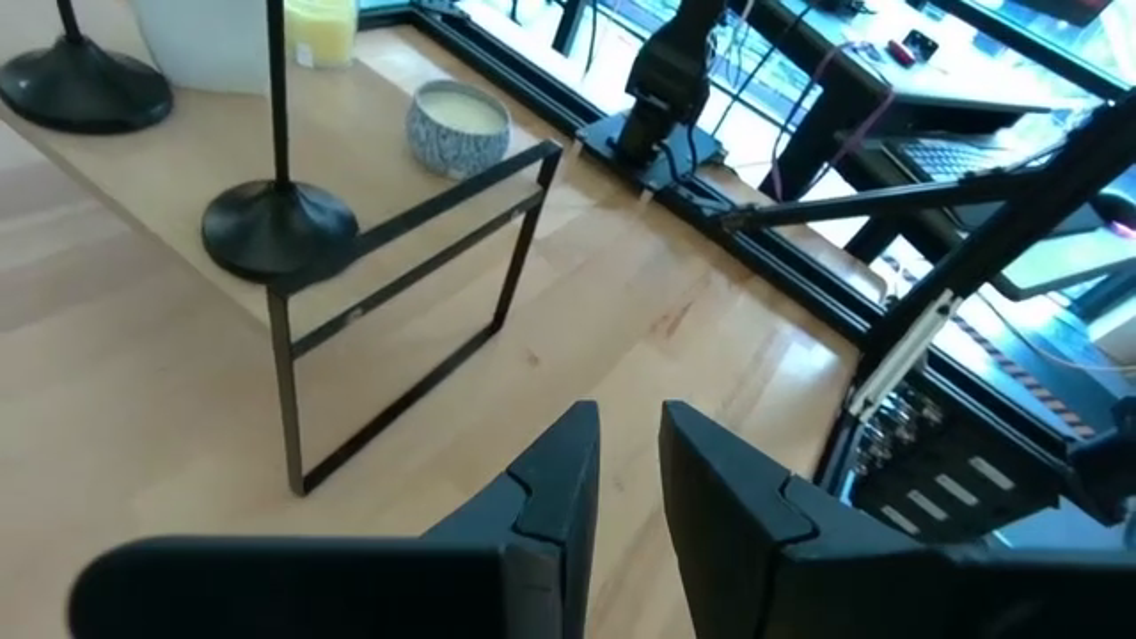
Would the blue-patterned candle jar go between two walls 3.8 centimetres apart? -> no
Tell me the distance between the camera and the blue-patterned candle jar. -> about 33.8 centimetres
